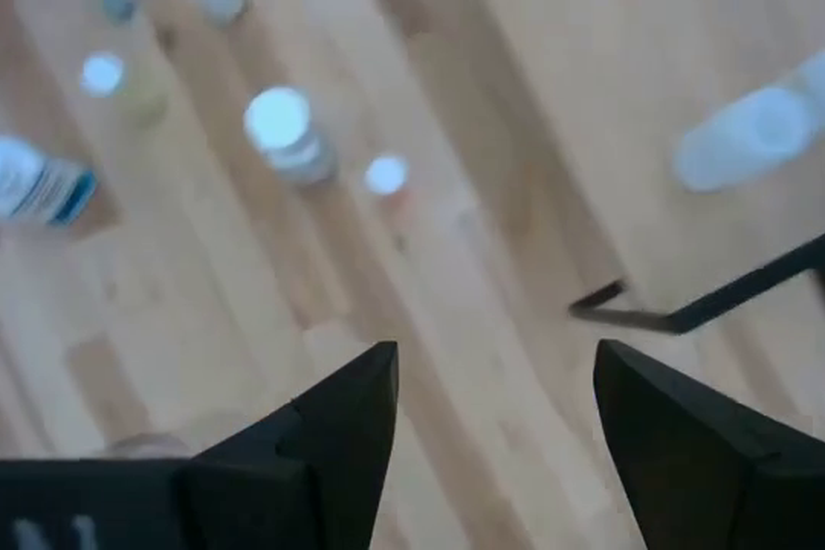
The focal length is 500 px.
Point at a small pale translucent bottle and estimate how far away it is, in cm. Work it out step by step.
Position in the image: (115, 81)
Edge pixels: (86, 62), (163, 111)
Apparent span = √((163 − 86)² + (111 − 62)²) = 91 px
Physical span ≈ 6.5 cm
Distance from the camera = focal length × physical span ÷ apparent span = 500 × 6.5 ÷ 91 = 35.7 cm
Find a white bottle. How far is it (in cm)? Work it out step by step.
Position in the image: (291, 144)
Edge pixels: (262, 151), (314, 125)
Apparent span = √((314 − 262)² + (151 − 125)²) = 58 px
Physical span ≈ 3.8 cm
Distance from the camera = focal length × physical span ÷ apparent span = 500 × 3.8 ÷ 58 = 32.8 cm
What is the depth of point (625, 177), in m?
0.260
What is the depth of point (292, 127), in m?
0.319
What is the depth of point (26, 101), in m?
0.397
